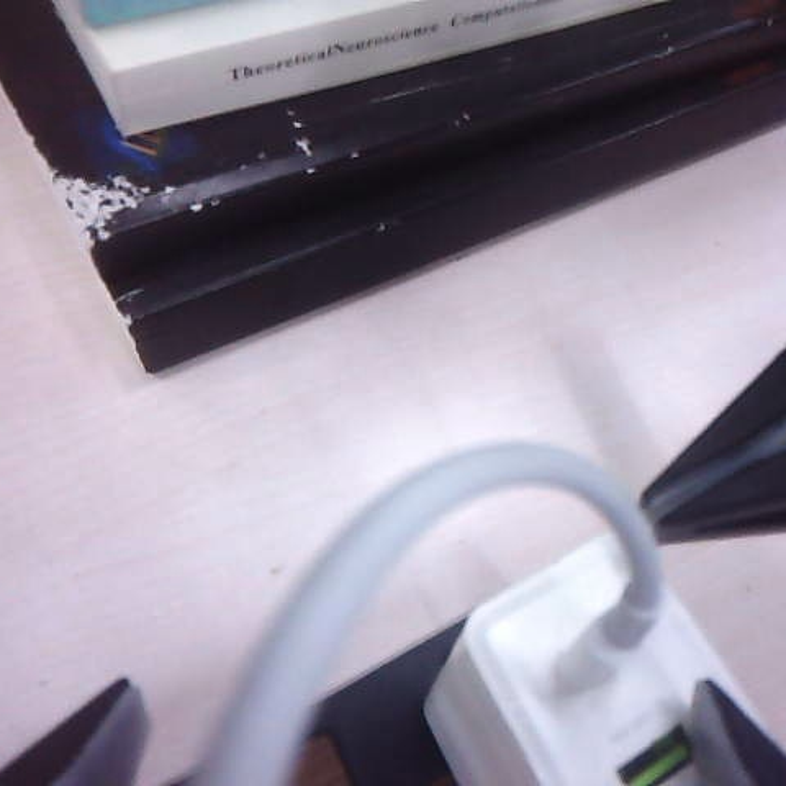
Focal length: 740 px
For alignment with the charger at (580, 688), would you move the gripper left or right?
Right.

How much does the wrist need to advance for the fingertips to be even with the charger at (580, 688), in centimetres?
0.7 cm.

